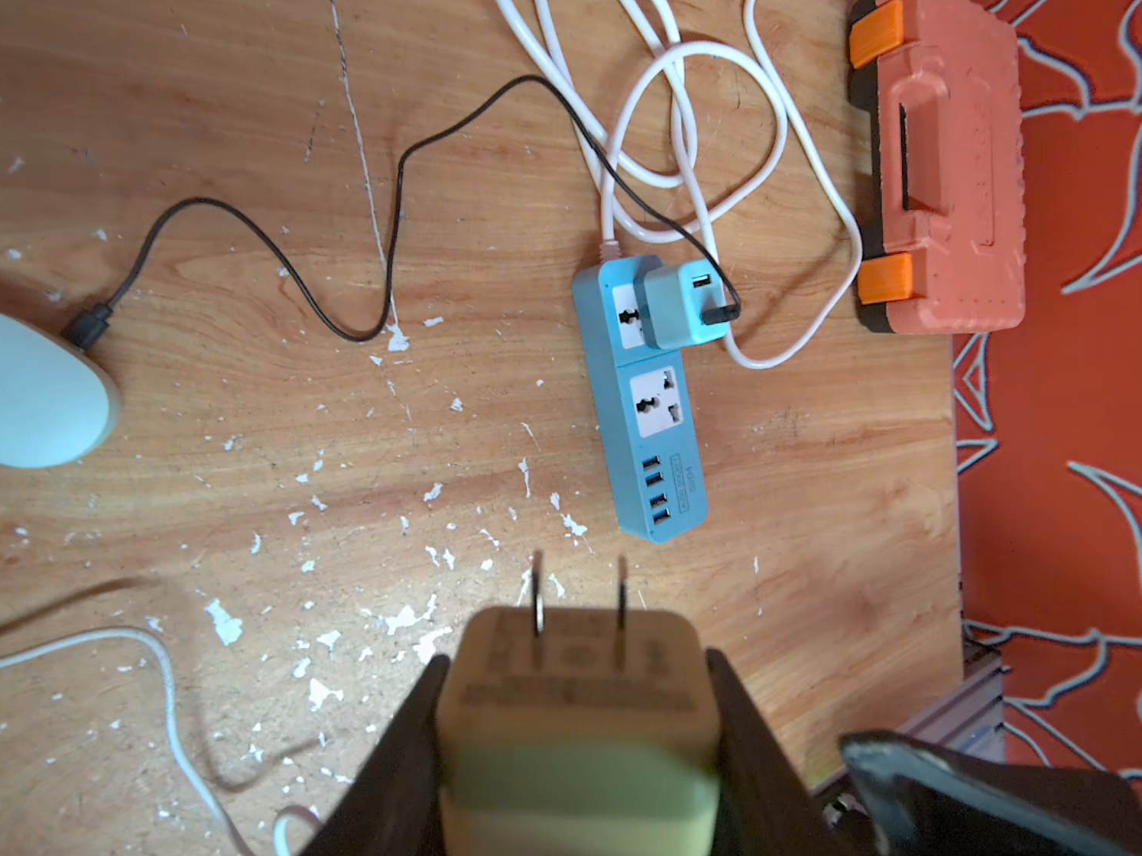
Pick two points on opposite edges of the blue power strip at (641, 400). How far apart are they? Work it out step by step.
Actual size ≈ 15.8 cm
Endpoints: (614, 260), (669, 540)
Apparent size = √((669 − 614)² + (540 − 260)²) = 285 px
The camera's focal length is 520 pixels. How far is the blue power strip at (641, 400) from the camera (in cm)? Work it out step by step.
Distance from the camera = focal length × actual size / apparent size = 520 × 15.8 / 285 = 28.8 cm
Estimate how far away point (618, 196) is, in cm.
32.8
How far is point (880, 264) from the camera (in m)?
0.422
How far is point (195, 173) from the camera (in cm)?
22.4
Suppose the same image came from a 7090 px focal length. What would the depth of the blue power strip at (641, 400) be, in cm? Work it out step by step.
Distance from the camera = focal length × actual size / apparent size = 7090 × 15.8 / 285 = 393.1 cm
